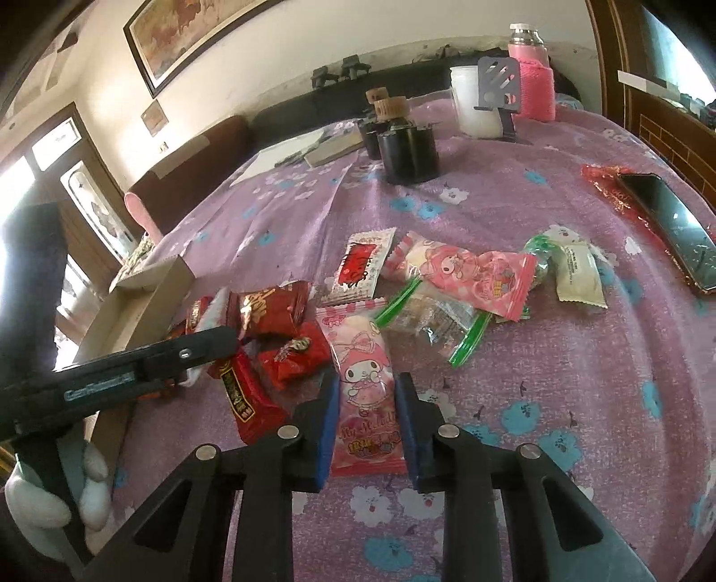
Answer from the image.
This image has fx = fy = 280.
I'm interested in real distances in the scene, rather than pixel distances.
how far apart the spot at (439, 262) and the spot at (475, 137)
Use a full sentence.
Measured point to point, the spot at (439, 262) and the spot at (475, 137) are 28.3 centimeters apart.
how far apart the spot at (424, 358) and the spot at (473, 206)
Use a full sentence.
Measured point to point, the spot at (424, 358) and the spot at (473, 206) are 14.1 centimeters apart.
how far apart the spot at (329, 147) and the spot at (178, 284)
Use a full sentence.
Measured point to point, the spot at (329, 147) and the spot at (178, 284) are 34.0 centimeters apart.
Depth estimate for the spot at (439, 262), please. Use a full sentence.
The distance from the camera to the spot at (439, 262) comes out to 15.8 centimeters.
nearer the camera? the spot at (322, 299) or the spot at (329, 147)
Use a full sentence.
The spot at (322, 299) and the spot at (329, 147) differ in depth, and the closer of them is the spot at (322, 299).
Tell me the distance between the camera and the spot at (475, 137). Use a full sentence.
The distance between the lens and the spot at (475, 137) is 31.0 centimeters.
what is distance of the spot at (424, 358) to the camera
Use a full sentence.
Relative to the camera, the spot at (424, 358) sits at a depth of 14.0 centimeters.
